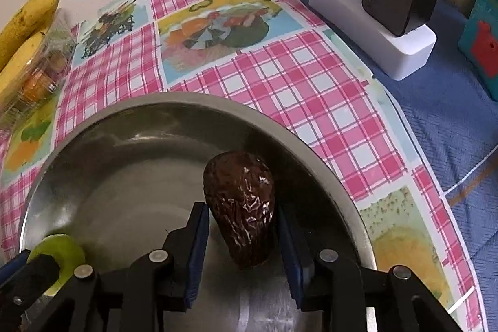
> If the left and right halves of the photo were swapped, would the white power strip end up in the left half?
yes
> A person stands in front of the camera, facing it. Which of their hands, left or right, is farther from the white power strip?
right
